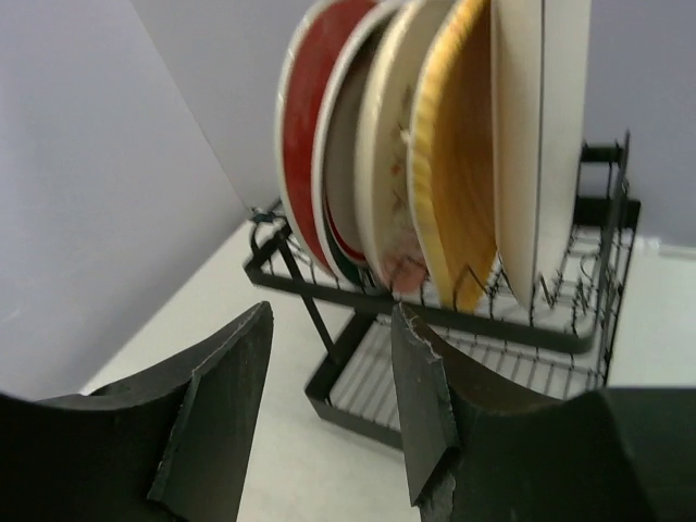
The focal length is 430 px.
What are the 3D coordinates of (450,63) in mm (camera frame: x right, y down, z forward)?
(46, -92, 191)

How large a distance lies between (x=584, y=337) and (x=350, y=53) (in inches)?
7.82

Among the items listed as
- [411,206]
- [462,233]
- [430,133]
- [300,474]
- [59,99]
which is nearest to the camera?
[430,133]

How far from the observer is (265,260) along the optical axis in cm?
38.1

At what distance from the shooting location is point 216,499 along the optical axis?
0.090 m

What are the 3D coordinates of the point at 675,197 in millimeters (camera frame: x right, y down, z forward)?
(407, -87, 523)

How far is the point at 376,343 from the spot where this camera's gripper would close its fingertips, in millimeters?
433

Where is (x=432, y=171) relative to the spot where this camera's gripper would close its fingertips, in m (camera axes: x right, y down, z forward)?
(0.046, -0.062, 0.051)

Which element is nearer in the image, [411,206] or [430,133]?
[430,133]

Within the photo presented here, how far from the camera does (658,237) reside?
0.565 metres

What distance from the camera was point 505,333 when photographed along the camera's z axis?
9.90 inches

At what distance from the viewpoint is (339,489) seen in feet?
1.471

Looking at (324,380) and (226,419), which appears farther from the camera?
(324,380)

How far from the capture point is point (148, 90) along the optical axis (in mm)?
757

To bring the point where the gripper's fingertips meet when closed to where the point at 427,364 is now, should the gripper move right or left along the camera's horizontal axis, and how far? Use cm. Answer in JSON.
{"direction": "right", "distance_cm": 2.3}

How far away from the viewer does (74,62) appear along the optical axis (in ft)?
2.154

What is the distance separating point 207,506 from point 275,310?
1.996 feet

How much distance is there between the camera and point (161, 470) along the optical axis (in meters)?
0.064

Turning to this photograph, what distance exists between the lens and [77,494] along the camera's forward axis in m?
0.050

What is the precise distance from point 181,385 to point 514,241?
20.7 centimetres

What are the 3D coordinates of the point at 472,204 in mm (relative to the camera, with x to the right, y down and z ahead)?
(76, -38, 262)

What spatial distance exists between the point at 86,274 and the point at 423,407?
2.561ft

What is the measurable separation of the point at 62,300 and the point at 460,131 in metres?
0.719

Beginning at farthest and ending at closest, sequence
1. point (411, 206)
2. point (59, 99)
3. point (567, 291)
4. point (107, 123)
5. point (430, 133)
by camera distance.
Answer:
1. point (107, 123)
2. point (59, 99)
3. point (567, 291)
4. point (411, 206)
5. point (430, 133)

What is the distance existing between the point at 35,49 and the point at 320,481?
0.713 metres

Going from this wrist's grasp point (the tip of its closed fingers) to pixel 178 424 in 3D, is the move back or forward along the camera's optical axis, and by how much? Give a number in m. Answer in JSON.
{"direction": "back", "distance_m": 0.080}

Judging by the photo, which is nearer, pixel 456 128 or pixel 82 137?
pixel 456 128
